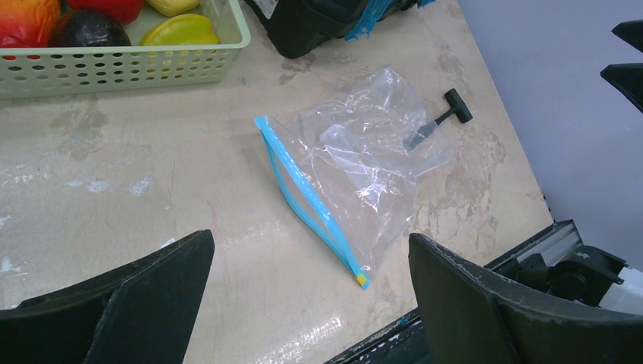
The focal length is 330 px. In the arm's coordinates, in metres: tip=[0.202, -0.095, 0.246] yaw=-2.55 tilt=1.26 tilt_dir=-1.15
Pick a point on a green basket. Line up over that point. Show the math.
Green basket: at (41, 71)
Spot straight below the gripper: (209, 279)
Error right in the image ≈ -0.172 m
Error up in the image ≈ 0.159 m
Image right, in the arm's axes = (cos(yaw), sin(yaw)) = (cos(-2.55), sin(-2.55)) = (-0.830, -0.558)
Image up, in the arm's axes = (-sin(yaw), cos(yaw)) = (0.558, -0.830)
Move = error right × image right + error up × image up = -0.172 × (-0.830, -0.558) + 0.159 × (0.558, -0.830) = (0.231, -0.036) m
Goal = tip + move = (0.202, -0.095) + (0.231, -0.036) = (0.433, -0.131) m
Length of the move = √(0.231² + (-0.036)²) = 0.234 m
Lined up before moving (within 0.02 m)? 0.234 ≥ 0.02, so no
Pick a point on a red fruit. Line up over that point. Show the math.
Red fruit: at (27, 15)
Spot straight below the gripper: (209, 279)
Error right in the image ≈ -0.194 m
Error up in the image ≈ 0.210 m
Image right, in the arm's axes = (cos(yaw), sin(yaw)) = (cos(-2.55), sin(-2.55)) = (-0.830, -0.558)
Image up, in the arm's axes = (-sin(yaw), cos(yaw)) = (0.558, -0.830)
Move = error right × image right + error up × image up = -0.194 × (-0.830, -0.558) + 0.210 × (0.558, -0.830) = (0.278, -0.066) m
Goal = tip + move = (0.202, -0.095) + (0.278, -0.066) = (0.480, -0.161) m
Length of the move = √(0.278² + (-0.066)²) = 0.286 m
Lined up before moving (within 0.02 m)? 0.286 ≥ 0.02, so no
